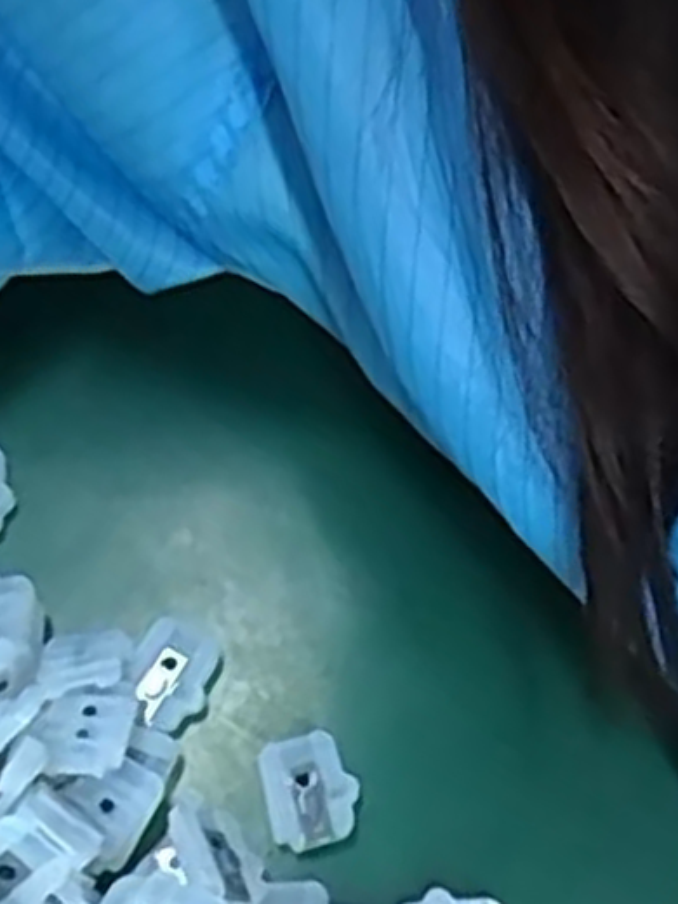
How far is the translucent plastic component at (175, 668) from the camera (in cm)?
25.1
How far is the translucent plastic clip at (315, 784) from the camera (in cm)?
24.3
